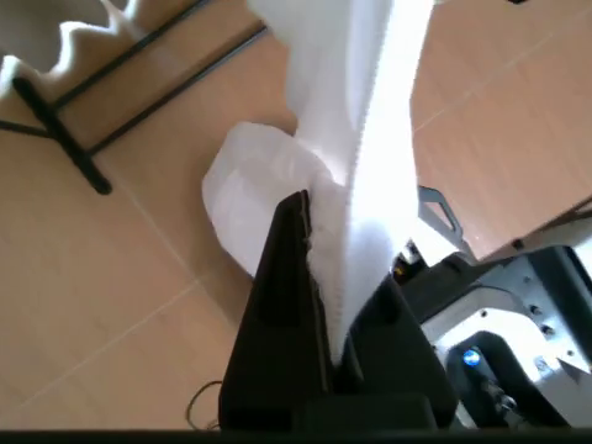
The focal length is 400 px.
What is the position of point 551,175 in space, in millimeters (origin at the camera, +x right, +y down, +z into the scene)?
(866, -157, 1381)

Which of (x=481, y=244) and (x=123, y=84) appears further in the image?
(x=481, y=244)

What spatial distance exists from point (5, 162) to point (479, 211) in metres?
1.507

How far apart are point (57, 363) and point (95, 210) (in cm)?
51.7

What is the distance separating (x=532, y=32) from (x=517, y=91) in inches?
7.53

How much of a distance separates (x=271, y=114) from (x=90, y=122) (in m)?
0.544

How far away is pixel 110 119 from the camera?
3.881 feet

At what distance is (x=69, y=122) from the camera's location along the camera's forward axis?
3.835 ft

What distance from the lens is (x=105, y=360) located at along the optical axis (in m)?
1.277

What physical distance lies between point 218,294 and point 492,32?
1216 mm

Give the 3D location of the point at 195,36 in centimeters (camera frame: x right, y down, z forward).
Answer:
(-30.0, -55.4, 118.4)

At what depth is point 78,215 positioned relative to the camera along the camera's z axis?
1.209 meters

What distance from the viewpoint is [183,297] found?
128.2 cm

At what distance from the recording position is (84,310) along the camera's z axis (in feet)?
4.094

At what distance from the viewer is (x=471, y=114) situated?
1326 millimetres

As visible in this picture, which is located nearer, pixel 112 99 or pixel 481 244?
pixel 112 99

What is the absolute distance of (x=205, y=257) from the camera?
4.181ft

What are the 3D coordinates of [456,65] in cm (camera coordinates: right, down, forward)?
(51.3, -49.9, 129.6)

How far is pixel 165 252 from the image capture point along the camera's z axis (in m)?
1.256

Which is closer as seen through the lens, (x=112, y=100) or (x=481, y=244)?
(x=112, y=100)

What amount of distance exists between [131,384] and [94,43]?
1.069m
